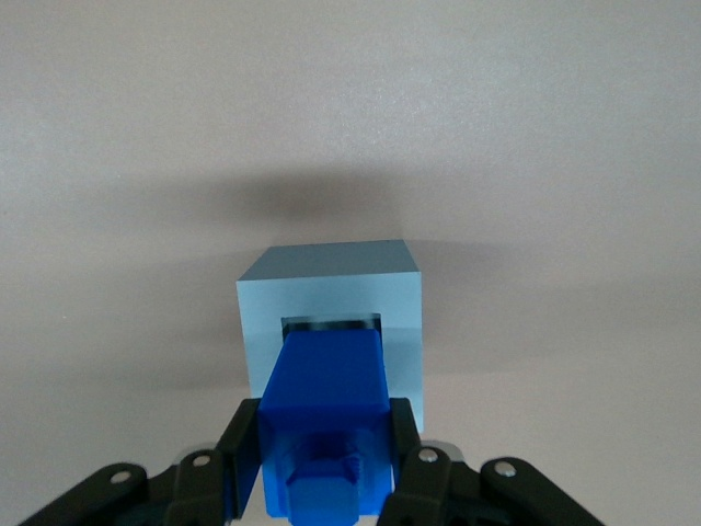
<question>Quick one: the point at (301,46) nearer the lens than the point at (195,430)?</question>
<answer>Yes.</answer>
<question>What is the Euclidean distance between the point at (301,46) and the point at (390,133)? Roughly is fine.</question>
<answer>About 7 centimeters.</answer>
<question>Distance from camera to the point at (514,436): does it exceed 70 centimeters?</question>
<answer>No.</answer>
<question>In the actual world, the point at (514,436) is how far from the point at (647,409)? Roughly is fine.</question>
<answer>About 10 centimeters.</answer>
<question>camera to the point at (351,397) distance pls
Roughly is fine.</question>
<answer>About 15 centimeters.</answer>
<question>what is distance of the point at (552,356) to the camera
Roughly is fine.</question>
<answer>About 30 centimeters.</answer>
